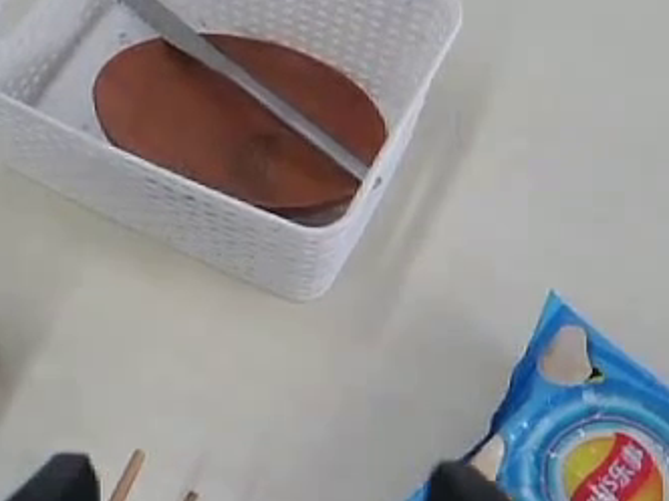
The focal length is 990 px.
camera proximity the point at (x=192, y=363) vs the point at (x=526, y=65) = point at (x=192, y=363)
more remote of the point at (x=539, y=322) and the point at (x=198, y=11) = point at (x=198, y=11)
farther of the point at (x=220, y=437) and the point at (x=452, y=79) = point at (x=452, y=79)
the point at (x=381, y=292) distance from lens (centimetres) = 49.9
